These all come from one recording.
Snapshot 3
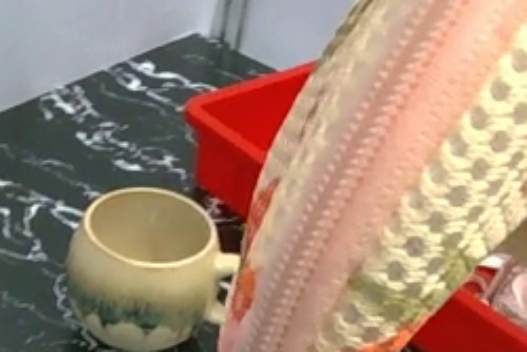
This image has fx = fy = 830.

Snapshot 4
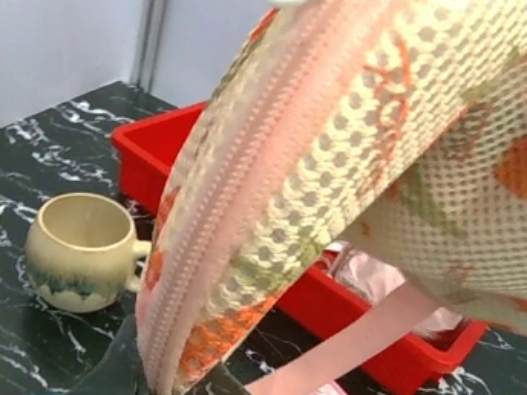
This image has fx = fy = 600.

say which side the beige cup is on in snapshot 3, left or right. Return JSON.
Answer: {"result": "left"}
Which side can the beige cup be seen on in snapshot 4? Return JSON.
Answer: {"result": "left"}
